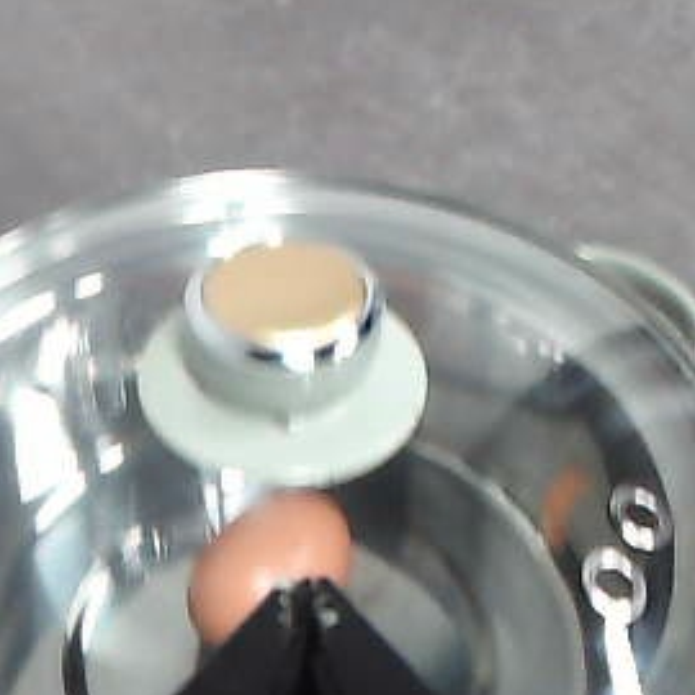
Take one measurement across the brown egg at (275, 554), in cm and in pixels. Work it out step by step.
Real size ≈ 4.6 cm
Edge pixels: (189, 596), (346, 521)
Size in the image = sqrt((346 - 189)^2 + (596 - 521)^2) = 174 px
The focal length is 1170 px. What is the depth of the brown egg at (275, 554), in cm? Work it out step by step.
Depth = focal length * real size / size in the image = 1170 * 4.6 / 174 = 30.9 cm
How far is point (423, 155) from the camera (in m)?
0.63
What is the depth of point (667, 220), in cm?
59.4
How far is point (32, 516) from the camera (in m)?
0.36
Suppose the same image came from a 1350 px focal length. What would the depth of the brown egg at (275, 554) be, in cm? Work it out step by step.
Depth = focal length * real size / size in the image = 1350 * 4.6 / 174 = 35.7 cm
